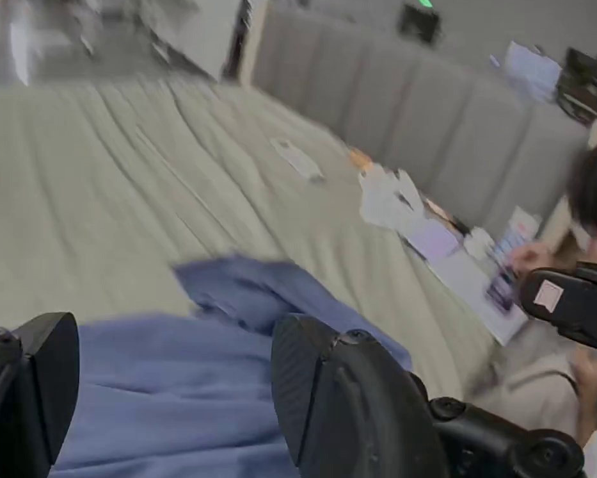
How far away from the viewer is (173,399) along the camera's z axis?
34.0 cm

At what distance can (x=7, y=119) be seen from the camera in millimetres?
581

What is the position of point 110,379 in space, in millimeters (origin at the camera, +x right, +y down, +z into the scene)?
(-175, 152, 322)

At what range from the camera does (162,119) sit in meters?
0.835

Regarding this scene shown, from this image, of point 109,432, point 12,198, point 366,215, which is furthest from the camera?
point 366,215

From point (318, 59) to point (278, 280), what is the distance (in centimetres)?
82.1

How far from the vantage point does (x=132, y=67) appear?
2.720m

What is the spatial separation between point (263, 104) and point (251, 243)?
749mm

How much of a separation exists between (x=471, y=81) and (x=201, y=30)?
288.7 centimetres

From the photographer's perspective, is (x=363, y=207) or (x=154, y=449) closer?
(x=154, y=449)

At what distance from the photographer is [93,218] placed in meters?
0.482

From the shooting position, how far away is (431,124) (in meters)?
0.906

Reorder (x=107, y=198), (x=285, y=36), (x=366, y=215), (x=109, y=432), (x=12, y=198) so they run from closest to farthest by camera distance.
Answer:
(x=109, y=432), (x=12, y=198), (x=107, y=198), (x=366, y=215), (x=285, y=36)

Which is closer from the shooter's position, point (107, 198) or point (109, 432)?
point (109, 432)

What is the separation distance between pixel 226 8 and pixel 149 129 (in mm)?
2420

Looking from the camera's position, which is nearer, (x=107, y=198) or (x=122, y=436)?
(x=122, y=436)

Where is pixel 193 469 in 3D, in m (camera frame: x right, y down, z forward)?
(-0.076, 0.219, 0.294)

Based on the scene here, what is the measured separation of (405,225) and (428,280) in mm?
169

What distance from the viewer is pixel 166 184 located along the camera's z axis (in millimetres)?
623

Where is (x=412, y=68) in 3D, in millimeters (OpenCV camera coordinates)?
(330, -425, 893)

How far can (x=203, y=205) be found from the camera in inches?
24.44

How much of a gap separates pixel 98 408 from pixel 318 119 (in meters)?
1.032

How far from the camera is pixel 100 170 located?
578 mm
